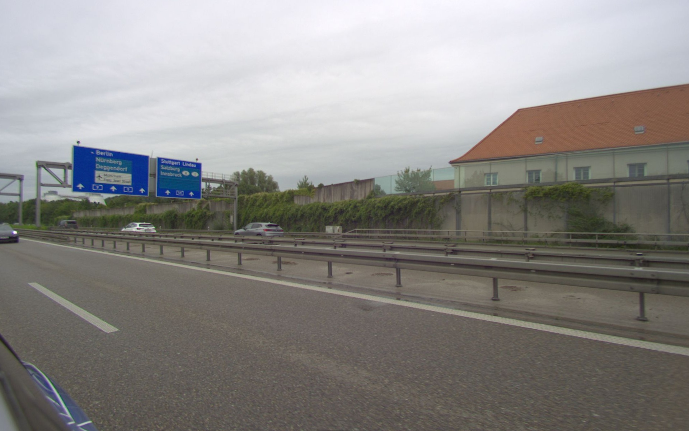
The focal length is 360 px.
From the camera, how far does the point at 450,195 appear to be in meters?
28.8

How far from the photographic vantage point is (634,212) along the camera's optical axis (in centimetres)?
2137

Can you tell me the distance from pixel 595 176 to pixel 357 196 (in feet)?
68.7

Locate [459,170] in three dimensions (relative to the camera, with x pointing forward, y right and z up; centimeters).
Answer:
(3193, 1071, 383)

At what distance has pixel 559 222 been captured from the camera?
2390 cm

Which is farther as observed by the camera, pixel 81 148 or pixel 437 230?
pixel 81 148

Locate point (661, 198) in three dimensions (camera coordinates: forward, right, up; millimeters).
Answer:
(20592, 18553, 866)

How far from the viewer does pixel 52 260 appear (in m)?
14.3

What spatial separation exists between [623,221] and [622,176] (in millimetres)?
2645

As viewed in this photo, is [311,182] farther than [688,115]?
Yes

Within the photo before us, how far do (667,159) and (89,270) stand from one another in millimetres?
32973

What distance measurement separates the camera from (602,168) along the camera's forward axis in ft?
85.6

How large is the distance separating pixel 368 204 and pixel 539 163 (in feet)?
50.1

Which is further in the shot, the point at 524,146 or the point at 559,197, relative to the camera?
the point at 524,146

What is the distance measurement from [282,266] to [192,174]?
49785mm

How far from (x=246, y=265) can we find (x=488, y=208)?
69.2 ft

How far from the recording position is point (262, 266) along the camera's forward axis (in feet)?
36.8

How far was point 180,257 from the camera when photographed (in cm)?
1410

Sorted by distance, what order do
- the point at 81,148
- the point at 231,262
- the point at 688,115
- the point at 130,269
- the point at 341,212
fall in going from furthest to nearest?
the point at 81,148 → the point at 341,212 → the point at 688,115 → the point at 231,262 → the point at 130,269

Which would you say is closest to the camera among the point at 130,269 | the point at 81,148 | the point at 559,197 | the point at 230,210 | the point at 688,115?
the point at 130,269

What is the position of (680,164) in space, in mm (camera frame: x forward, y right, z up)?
(23835, 22732, 3225)

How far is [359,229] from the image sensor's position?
122 ft

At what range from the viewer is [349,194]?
3977 cm
